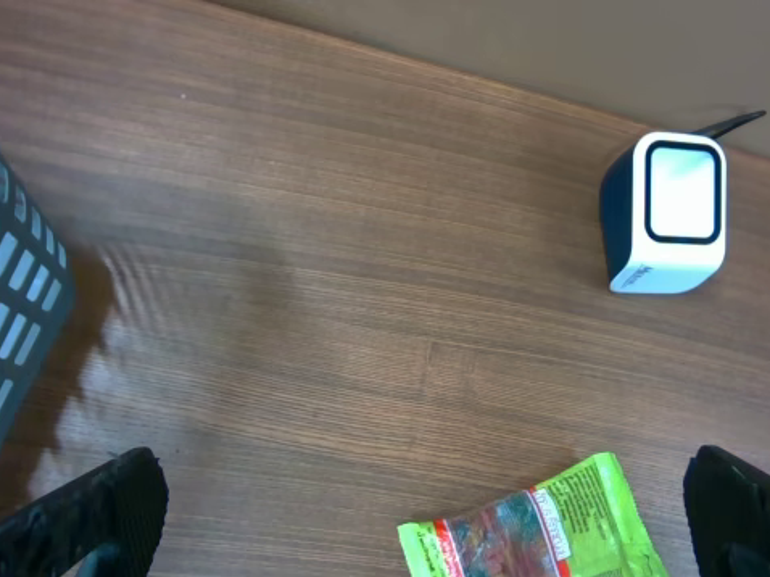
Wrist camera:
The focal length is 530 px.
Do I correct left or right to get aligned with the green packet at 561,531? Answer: Right
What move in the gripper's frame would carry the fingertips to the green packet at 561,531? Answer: 0.100 m right; 0.253 m down; 0.195 m forward
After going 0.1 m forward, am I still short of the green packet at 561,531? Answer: Yes
